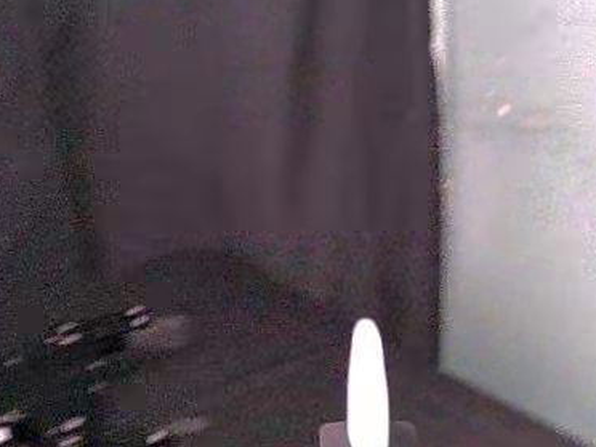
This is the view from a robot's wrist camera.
Question: Quick sanity check: point (479, 164) more than 110 centimetres out from the camera? Return a boolean.
Answer: false

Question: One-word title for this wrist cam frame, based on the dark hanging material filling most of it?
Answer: Curtain

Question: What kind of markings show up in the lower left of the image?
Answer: There are small, blurry whitish streaks scattered over a dark area.

Question: camera distance: point (407, 316) less than point (189, 298)? Return a boolean.
Answer: false

Question: camera to the point near (369, 406) longer than camera to point (60, 426)? Return a boolean.
Answer: false

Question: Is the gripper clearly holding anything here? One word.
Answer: No

